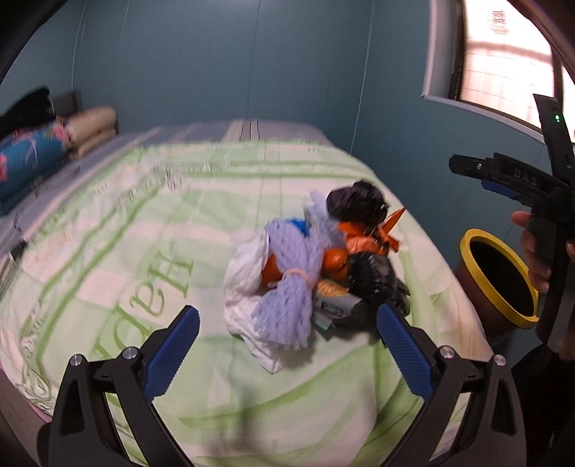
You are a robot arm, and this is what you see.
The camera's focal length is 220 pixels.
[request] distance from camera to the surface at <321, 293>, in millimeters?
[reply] 211 mm
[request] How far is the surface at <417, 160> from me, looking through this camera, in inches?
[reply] 34.8 in
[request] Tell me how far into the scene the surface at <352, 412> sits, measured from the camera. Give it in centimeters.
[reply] 15.3 cm
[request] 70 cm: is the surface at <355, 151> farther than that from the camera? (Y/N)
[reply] Y
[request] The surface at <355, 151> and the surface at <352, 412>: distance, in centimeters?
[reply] 179.8 cm
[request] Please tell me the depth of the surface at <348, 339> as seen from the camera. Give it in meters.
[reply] 0.212 m
